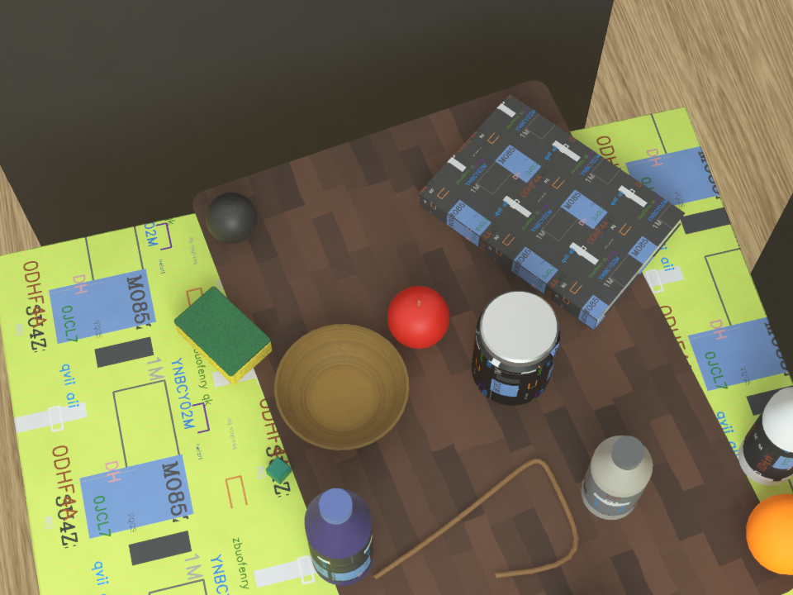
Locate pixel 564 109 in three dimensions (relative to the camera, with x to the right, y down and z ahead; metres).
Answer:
(0.249, -0.278, 2.126)

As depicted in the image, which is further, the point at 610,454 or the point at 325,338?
the point at 325,338

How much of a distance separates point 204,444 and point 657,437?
0.48 metres

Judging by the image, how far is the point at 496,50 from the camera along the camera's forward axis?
6.358ft

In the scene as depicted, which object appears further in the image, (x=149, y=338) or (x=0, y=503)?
(x=0, y=503)

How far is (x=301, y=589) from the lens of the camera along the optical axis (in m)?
1.44

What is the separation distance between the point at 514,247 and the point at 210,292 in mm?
334

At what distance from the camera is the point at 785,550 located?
139.2cm

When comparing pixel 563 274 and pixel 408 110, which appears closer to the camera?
pixel 563 274

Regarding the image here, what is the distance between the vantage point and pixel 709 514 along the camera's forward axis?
1.47 m

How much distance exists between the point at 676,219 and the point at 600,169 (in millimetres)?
101

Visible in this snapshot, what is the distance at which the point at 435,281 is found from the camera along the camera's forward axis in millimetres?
1583

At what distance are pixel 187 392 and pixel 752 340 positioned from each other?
0.61 metres

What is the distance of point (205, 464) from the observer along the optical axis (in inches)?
58.92

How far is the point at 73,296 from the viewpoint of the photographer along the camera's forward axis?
1.58m

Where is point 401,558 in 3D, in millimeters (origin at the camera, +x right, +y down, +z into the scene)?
(5, 263, 1450)

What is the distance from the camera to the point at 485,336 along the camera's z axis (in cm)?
142.4
